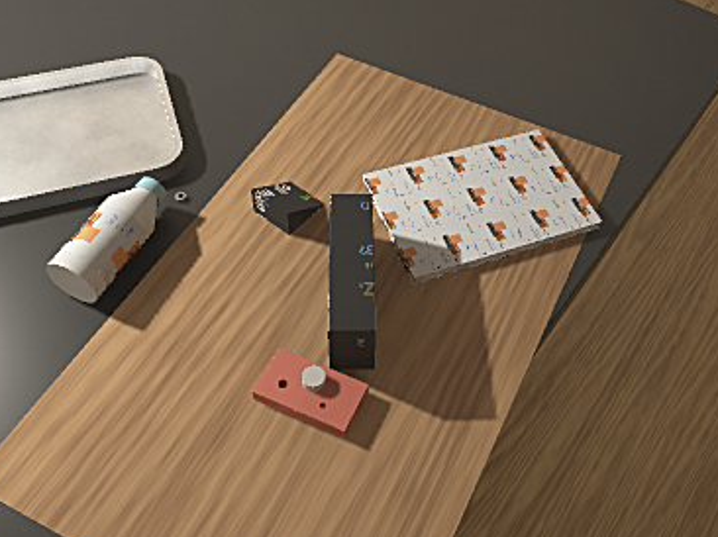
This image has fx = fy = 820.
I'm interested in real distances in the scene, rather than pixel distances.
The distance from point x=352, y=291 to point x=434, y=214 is 17.0 cm.
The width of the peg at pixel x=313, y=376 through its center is 2.1 cm.
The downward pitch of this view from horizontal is 54 degrees.
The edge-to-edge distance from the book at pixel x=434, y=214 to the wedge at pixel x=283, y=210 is 4.9 cm.
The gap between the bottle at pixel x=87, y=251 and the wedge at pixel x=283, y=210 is 8.7 cm.
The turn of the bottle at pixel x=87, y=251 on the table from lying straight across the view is 65 degrees.
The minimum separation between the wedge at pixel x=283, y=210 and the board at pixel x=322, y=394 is 14.2 cm.
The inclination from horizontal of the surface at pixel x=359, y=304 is 0 degrees.
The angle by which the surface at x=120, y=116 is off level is 0 degrees.
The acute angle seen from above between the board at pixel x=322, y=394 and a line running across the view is 25 degrees.
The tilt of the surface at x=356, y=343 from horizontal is 90 degrees.
